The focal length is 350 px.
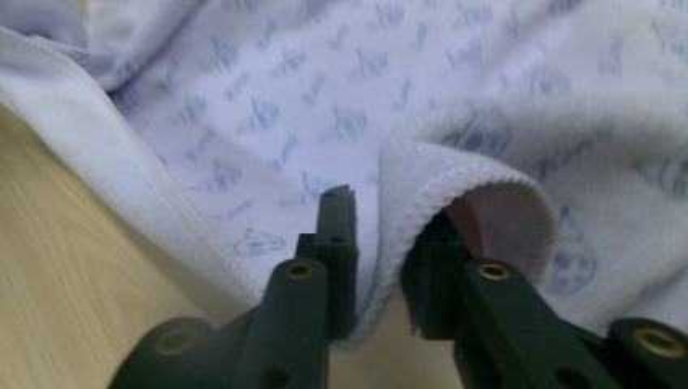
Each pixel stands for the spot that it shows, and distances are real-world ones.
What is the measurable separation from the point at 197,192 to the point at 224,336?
15.6 centimetres

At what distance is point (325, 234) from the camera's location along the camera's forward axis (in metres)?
0.083

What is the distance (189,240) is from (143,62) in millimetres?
150

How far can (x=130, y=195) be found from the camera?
17.8 cm

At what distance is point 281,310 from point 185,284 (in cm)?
14.3

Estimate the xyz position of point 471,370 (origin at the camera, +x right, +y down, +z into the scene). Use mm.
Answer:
(26, 36, 71)

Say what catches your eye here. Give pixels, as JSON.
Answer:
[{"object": "cloth", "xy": [284, 98]}]

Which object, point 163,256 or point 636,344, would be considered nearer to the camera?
point 636,344

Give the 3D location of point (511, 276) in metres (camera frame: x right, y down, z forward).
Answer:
(0.034, 0.017, 0.072)

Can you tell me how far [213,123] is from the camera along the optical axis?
0.722ft

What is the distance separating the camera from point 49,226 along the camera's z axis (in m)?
0.225

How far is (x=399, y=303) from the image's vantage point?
155 mm

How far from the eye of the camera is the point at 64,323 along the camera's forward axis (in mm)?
186

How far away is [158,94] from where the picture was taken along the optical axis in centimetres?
23.6

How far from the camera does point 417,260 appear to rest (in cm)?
8.3

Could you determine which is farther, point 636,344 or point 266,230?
point 266,230

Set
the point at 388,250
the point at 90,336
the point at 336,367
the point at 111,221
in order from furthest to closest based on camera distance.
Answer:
1. the point at 111,221
2. the point at 90,336
3. the point at 336,367
4. the point at 388,250

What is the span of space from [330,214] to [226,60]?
0.183 m
